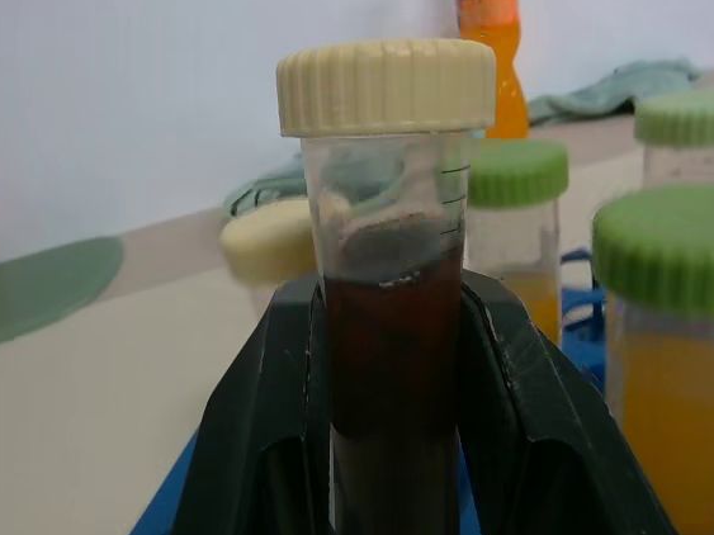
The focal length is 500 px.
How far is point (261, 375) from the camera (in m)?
0.065
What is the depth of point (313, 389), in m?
0.065
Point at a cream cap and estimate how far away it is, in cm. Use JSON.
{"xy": [398, 86], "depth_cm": 6.3}
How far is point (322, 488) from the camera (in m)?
0.063
